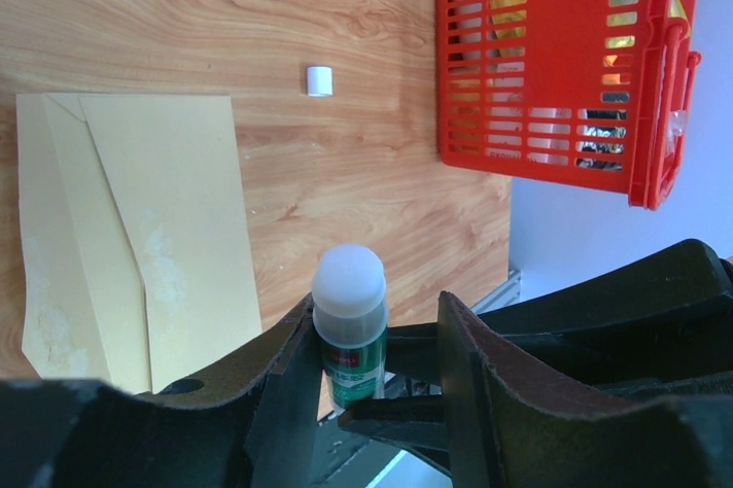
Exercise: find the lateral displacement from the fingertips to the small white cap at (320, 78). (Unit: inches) Left by 2.0 in.
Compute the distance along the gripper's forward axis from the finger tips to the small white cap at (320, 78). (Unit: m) About 0.245 m.
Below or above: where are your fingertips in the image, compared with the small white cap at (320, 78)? Below.
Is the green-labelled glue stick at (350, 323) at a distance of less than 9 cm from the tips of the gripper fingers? Yes.
